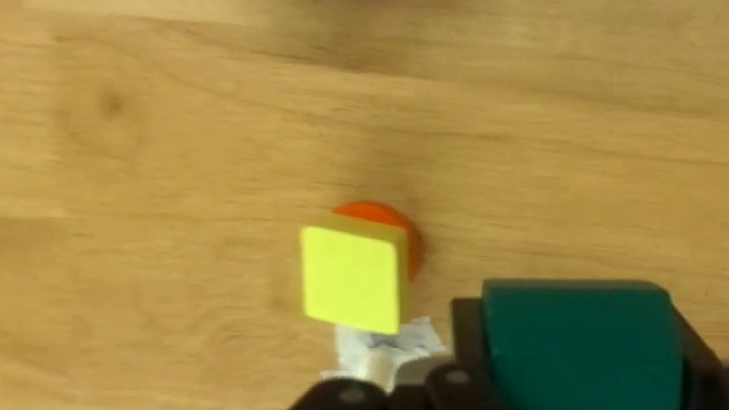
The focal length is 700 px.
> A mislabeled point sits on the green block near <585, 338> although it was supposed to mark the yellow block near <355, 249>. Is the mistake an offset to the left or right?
right
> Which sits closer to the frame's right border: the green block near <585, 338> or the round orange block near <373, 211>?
the green block
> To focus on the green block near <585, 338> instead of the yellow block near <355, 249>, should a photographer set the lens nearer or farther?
nearer
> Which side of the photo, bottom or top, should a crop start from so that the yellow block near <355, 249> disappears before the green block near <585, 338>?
top
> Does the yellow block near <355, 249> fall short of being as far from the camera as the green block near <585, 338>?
no
